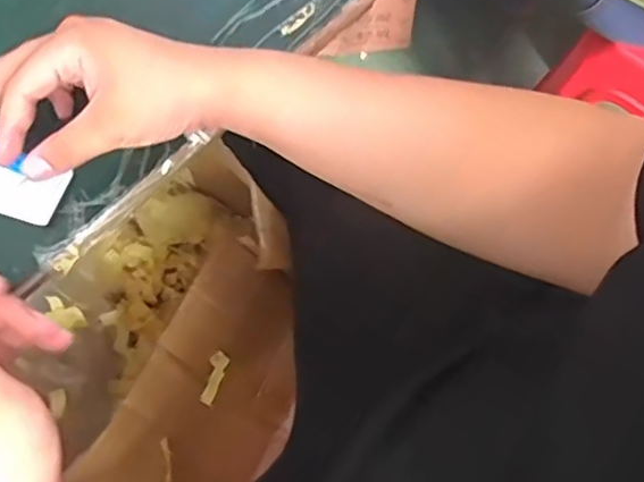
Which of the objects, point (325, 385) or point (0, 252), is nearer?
point (0, 252)

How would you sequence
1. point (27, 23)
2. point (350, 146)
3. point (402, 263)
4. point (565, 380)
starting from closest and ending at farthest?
point (565, 380), point (350, 146), point (27, 23), point (402, 263)

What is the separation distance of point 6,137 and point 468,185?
0.28 meters

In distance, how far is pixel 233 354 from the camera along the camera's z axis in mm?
717

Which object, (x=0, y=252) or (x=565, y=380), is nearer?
(x=565, y=380)

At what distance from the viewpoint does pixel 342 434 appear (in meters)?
0.65

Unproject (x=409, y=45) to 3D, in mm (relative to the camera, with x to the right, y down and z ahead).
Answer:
(174, -389, 1344)

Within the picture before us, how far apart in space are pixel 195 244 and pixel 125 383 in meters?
0.21

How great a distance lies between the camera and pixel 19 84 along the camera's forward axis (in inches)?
15.46

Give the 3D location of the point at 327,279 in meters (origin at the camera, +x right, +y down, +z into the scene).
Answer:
(0.005, 0.035, 0.639)

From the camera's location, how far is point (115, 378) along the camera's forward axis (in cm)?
82.4

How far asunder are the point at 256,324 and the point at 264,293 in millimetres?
35

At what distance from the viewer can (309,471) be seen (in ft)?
2.06

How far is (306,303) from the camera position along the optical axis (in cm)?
64.0

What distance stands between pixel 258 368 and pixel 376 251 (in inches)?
8.05

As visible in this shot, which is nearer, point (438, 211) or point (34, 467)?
point (34, 467)

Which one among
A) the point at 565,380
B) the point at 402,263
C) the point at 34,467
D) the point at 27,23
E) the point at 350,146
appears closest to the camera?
the point at 34,467

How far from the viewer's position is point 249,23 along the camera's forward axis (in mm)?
482

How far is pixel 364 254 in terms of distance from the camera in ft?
2.09

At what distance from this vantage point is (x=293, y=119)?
41.6cm

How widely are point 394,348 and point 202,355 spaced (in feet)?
0.62

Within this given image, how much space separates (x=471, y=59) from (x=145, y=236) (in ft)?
2.52

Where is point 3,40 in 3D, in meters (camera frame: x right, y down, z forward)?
(-0.230, -0.145, 0.489)
